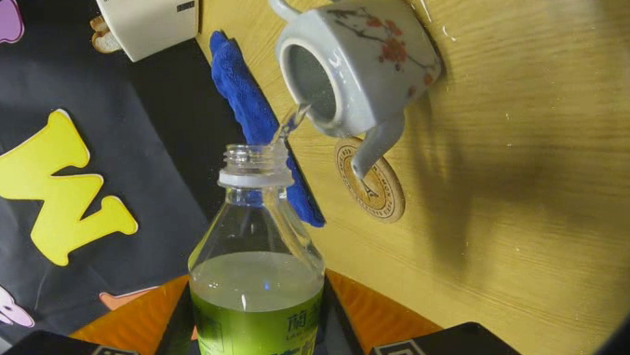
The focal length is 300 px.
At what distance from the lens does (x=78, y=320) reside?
50.7cm

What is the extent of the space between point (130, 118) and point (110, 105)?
52mm

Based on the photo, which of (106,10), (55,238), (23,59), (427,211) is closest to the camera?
(427,211)

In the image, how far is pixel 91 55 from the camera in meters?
0.397

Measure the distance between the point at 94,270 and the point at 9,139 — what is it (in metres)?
0.383

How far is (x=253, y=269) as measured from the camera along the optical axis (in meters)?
0.102

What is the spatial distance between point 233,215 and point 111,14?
0.368 metres

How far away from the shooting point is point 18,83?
329 millimetres

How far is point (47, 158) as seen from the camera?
396mm

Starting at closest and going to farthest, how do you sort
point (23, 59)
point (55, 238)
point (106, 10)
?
point (106, 10)
point (23, 59)
point (55, 238)

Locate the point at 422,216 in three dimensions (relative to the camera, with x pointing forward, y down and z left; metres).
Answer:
(0.213, 0.034, -0.082)

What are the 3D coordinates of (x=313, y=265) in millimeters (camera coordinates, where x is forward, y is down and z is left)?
(115, 40, -1)

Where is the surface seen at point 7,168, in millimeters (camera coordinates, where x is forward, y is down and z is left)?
(354, -2, 616)

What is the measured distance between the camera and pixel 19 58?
1.022ft

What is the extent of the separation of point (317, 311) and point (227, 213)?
0.205ft

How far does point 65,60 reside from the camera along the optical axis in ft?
1.217

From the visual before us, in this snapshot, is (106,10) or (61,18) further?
(61,18)

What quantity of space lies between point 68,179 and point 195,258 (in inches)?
20.76

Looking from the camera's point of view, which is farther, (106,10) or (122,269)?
(122,269)

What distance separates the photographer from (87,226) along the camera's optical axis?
462mm

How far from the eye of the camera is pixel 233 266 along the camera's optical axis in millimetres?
102

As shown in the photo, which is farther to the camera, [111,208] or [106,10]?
[111,208]

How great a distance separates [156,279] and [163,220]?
173 mm
